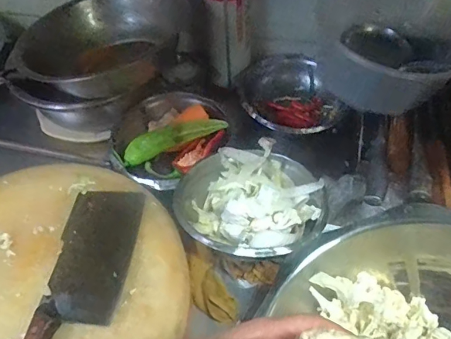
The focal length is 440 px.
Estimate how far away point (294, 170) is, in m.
0.55
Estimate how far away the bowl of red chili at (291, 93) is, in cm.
78.5
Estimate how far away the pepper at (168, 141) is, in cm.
70.1
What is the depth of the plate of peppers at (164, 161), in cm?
71.7
